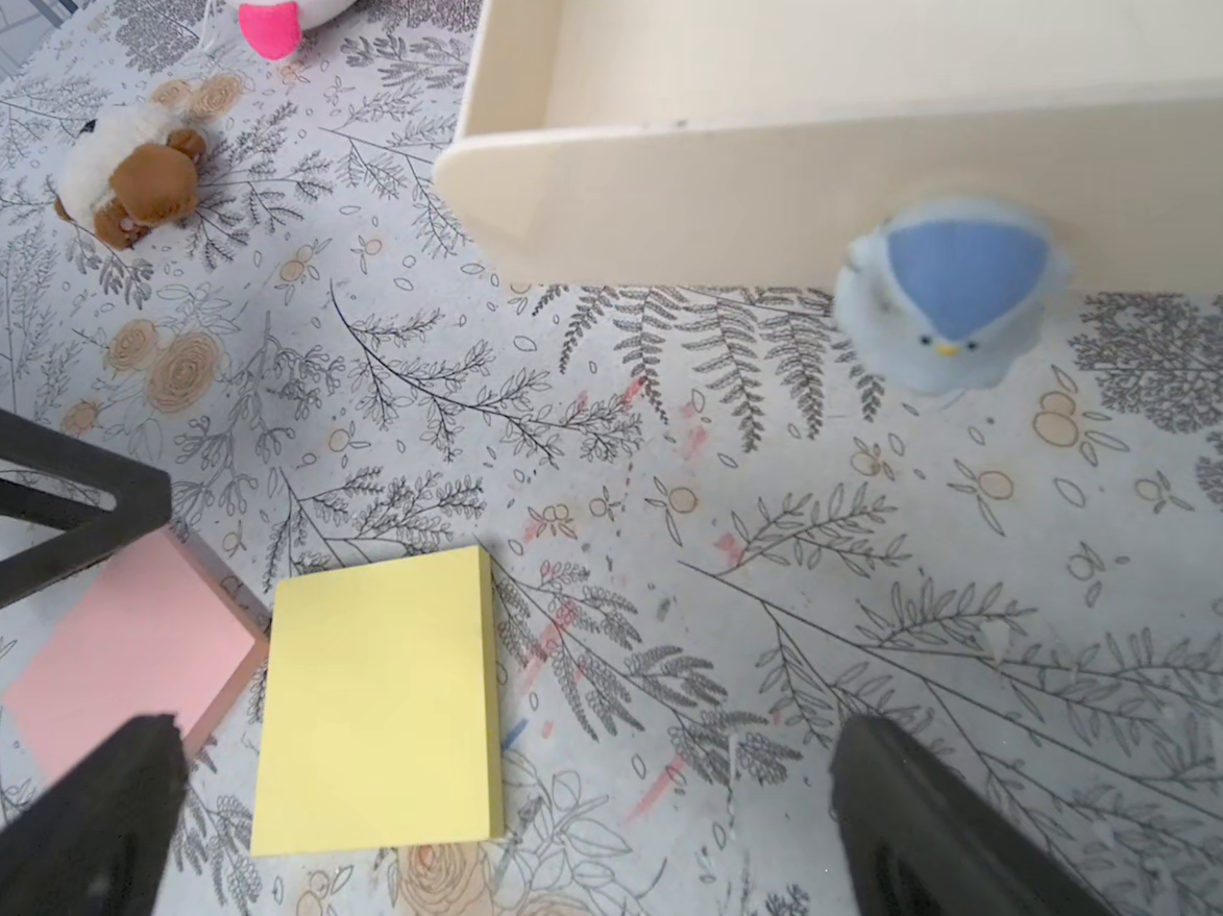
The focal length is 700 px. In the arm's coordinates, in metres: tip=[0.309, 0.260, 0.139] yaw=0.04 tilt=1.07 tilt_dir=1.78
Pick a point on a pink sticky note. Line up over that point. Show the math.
Pink sticky note: at (159, 644)
Spot straight below the gripper: (638, 805)
Offset right in the image ≈ -0.167 m
Offset up in the image ≈ 0.047 m
Image right, in the arm's axes = (cos(yaw), sin(yaw)) = (cos(0.04), sin(0.04)) = (0.999, 0.040)
Image up, in the arm's axes = (-sin(yaw), cos(yaw)) = (-0.040, 0.999)
Move = offset right × image right + offset up × image up = -0.167 × (0.999, 0.040) + 0.047 × (-0.040, 0.999) = (-0.169, 0.040) m
Target = tip + move = (0.309, 0.260) + (-0.169, 0.040) = (0.140, 0.300) m
Length of the move = √((-0.169)² + 0.040²) = 0.174 m
Lined up before moving (within 0.02 m)? 0.174 ≥ 0.02, so no
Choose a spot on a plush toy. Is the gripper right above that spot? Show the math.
Plush toy: at (131, 162)
Spot straight below the gripper: (638, 805)
Offset right in the image ≈ -0.232 m
Offset up in the image ≈ 0.266 m
Image right, in the arm's axes = (cos(yaw), sin(yaw)) = (cos(0.04), sin(0.04)) = (0.999, 0.040)
Image up, in the arm's axes = (-sin(yaw), cos(yaw)) = (-0.040, 0.999)
Move = offset right × image right + offset up × image up = -0.232 × (0.999, 0.040) + 0.266 × (-0.040, 0.999) = (-0.242, 0.256) m
Target = tip + move = (0.309, 0.260) + (-0.242, 0.256) = (0.067, 0.516) m
Length of the move = √((-0.242)² + 0.256²) = 0.352 m
Lined up (within 0.02 m)? 0.352 ≥ 0.02, so no
